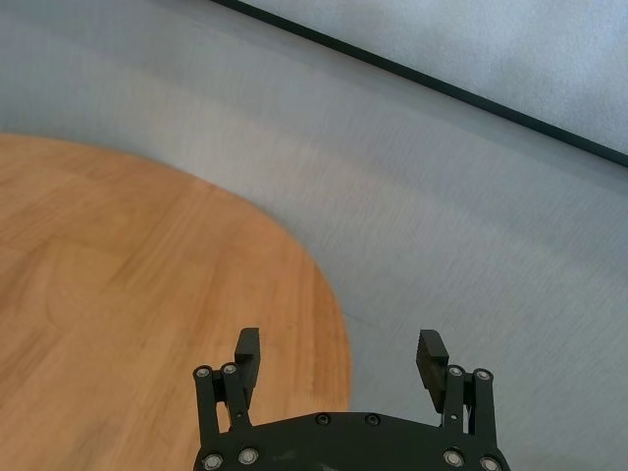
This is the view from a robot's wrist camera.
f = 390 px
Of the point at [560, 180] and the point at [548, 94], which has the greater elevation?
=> The point at [548, 94].
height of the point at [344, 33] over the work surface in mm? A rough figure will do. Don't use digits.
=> Two hundred fifty-eight millimetres.
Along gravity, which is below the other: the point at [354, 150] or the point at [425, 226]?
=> The point at [425, 226].
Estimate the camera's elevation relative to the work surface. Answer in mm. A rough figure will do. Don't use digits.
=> Two hundred fifty-three millimetres.
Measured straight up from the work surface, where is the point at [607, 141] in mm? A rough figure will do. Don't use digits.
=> Two hundred fifty-two millimetres.
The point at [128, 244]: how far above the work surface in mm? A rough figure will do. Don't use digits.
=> Zero millimetres.
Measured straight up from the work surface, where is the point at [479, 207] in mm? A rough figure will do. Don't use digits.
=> One hundred twenty-five millimetres.
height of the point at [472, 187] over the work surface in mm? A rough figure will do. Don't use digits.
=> One hundred forty-five millimetres.
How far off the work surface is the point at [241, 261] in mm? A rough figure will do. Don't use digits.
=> Zero millimetres.
